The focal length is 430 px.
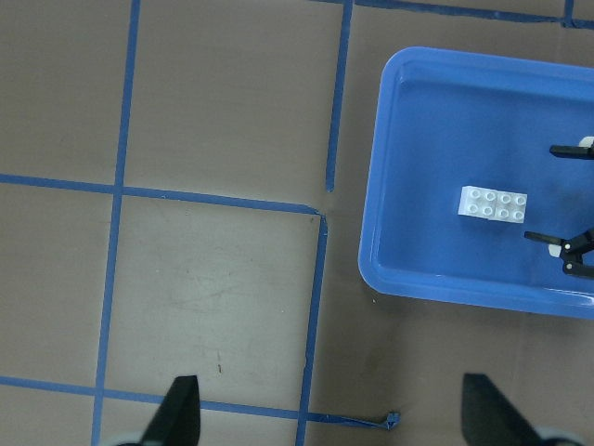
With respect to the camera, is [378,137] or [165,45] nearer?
[378,137]

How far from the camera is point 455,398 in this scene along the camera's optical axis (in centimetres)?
49.7

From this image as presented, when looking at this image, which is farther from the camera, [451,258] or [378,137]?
[451,258]

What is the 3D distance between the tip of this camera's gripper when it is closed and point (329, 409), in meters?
0.376

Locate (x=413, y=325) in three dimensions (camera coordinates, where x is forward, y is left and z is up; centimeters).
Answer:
(49.5, -13.0, -11.9)

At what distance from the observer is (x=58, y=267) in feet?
1.647

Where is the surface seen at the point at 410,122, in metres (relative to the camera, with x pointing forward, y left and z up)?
(0.486, -0.124, 0.113)

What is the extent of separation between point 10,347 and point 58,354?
58 mm

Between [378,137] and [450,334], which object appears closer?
[378,137]

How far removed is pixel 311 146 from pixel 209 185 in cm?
12.6

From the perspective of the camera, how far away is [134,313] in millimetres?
502

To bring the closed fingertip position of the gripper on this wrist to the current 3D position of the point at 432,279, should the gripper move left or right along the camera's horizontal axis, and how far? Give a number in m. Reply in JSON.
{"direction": "right", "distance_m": 0.137}

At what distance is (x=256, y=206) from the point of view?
0.495 meters

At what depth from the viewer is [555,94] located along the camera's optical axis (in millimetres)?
478

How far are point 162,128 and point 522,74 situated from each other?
0.401m

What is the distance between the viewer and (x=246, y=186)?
1.622 ft

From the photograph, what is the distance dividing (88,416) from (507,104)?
23.85 inches

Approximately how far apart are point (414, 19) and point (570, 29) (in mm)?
176

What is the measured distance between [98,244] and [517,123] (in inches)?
19.67

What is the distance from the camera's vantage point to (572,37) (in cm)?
48.1

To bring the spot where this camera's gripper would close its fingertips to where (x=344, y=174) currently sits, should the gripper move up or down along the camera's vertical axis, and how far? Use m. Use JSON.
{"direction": "up", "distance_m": 0.113}

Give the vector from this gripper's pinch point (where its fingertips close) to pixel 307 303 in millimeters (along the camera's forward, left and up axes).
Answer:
(337, 4, -35)

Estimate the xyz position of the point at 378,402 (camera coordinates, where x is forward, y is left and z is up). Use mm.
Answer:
(499, -90, -210)

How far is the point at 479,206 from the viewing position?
47.0cm

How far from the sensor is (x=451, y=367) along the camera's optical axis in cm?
49.6
